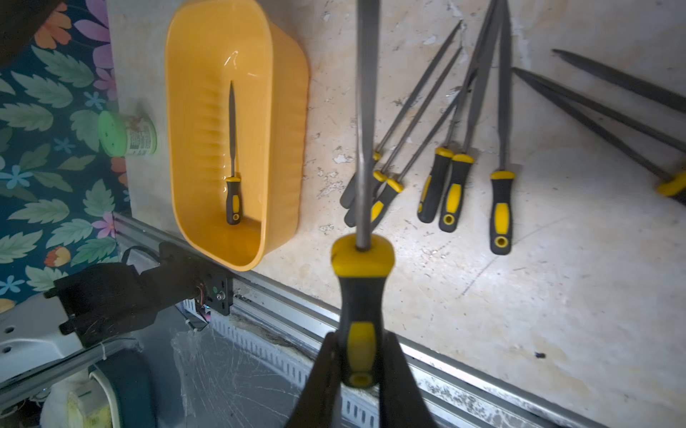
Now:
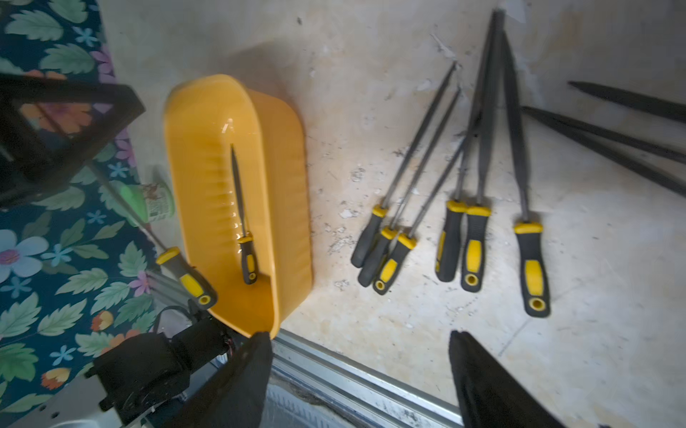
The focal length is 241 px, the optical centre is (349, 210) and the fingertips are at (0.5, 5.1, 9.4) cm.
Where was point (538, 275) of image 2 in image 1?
[505, 216]
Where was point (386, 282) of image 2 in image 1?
[370, 222]
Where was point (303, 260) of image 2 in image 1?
[293, 199]
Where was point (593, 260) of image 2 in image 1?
[551, 208]
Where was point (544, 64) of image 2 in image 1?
[535, 31]
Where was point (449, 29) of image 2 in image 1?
out of view
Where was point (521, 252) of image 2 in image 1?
[494, 197]
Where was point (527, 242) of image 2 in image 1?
[500, 187]
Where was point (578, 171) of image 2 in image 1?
[550, 128]
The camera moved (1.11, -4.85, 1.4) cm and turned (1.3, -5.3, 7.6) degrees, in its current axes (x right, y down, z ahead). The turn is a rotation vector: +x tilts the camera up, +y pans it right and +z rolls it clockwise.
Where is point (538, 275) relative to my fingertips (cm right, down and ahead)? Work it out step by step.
Match in image 1: (505, 216)
Lens distortion: small
With the camera's turn undone = (505, 216) rotated by (-1.3, 5.3, -7.6) degrees = (538, 198)
Shift in y = 198 - 275 = -77 px
Pixels from centre = 198 - 210 = -12 px
Depth = (focal length * move down - pixels from centre * move ahead) / shift = (241 * (-4.85) - (-12) * 1.4) / (-77) = (-1168.85 - (-16.8)) / (-77) = -1152.05 / (-77) = 15.0 cm
Right of the camera: about 11.8 cm
Down from the camera: about 3.8 cm
From the fingertips = (right, down, depth) - fingertips = (11.8, 3.8, 15.0) - (0.5, 5.1, 9.4) = (11.3, -1.3, 5.6) cm
Would the fingertips close on that exact spot? no
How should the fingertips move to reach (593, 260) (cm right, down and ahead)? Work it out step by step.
Match in image 1: (551, 208)
Lens distortion: small
With the camera's turn undone = (551, 208) rotated by (-1.3, 5.3, -7.6) degrees = (590, 183)
Shift in y = 183 - 260 = -77 px
Pixels from centre = 183 - 210 = -27 px
Depth = (focal length * move down - pixels from centre * move ahead) / shift = (241 * (-4.85) - (-27) * 1.4) / (-77) = (-1168.85 - (-37.8)) / (-77) = -1131.05 / (-77) = 14.7 cm
Right of the camera: about 15.0 cm
Down from the camera: about 2.9 cm
From the fingertips = (right, down, depth) - fingertips = (15.0, 2.9, 14.7) - (0.5, 5.1, 9.4) = (14.5, -2.2, 5.3) cm
Would the fingertips close on that exact spot? no
